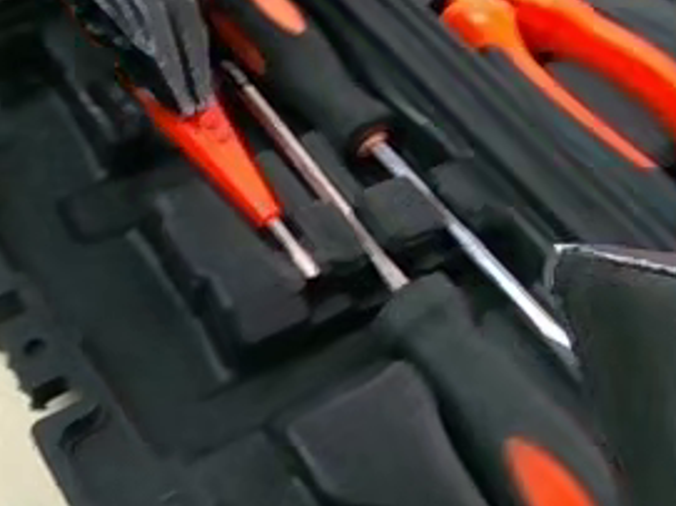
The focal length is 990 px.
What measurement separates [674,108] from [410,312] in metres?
0.107

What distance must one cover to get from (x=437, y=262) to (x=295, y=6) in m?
0.094

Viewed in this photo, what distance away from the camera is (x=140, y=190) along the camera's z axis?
0.272 m

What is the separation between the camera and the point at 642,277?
0.090m

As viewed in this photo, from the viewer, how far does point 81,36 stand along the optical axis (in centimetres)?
28.6

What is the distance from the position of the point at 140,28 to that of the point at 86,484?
0.117 meters

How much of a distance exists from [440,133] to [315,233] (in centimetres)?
4.9

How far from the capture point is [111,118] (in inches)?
10.67

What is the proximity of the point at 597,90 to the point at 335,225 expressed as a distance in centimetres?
9.5

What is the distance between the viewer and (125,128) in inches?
10.66

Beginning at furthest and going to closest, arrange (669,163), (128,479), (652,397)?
(669,163)
(128,479)
(652,397)

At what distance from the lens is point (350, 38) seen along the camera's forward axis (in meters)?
0.296

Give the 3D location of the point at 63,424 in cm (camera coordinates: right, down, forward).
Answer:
(-5.8, 3.6, 20.5)

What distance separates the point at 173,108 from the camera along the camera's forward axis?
0.258 meters

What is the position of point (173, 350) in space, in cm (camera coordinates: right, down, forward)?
(-4.0, 2.4, 24.4)

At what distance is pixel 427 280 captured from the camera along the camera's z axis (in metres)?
0.240

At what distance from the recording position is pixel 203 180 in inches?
10.11

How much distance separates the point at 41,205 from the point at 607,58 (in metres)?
0.166

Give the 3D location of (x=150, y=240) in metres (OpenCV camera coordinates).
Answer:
(-0.049, -0.004, 0.258)

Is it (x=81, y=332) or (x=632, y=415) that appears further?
(x=81, y=332)

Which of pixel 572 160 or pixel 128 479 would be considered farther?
pixel 572 160

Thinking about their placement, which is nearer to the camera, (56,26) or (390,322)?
(390,322)

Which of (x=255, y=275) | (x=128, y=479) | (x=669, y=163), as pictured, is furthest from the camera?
(x=669, y=163)
